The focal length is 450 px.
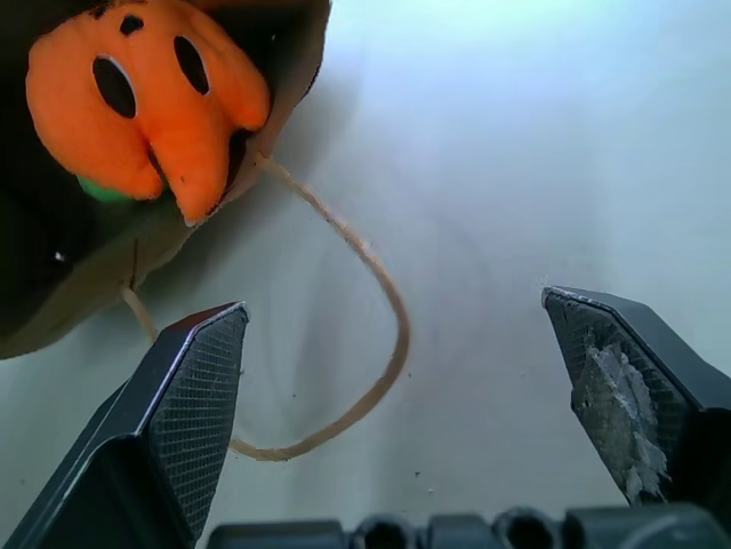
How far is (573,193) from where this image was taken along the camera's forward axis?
0.140 meters

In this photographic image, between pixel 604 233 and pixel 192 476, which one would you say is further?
pixel 604 233

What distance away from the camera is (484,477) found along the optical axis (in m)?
0.112

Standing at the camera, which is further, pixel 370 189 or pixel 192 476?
pixel 370 189

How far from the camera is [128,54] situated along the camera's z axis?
145 mm

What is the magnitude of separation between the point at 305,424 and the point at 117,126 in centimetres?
11.6

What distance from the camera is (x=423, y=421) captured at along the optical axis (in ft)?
0.418

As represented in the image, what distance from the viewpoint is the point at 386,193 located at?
0.173 m

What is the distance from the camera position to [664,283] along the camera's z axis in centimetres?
11.7

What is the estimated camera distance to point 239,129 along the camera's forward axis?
16.8cm

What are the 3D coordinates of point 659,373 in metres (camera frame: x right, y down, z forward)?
(0.043, 0.014, 0.065)

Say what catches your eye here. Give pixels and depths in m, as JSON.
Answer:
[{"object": "orange toy", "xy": [149, 97], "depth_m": 0.147}]

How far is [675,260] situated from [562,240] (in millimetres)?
29

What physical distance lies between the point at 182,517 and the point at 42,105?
144mm

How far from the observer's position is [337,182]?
18.6 centimetres

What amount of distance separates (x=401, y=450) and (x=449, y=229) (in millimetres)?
73

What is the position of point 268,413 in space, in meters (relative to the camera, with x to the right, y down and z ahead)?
(-0.031, 0.047, 0.153)
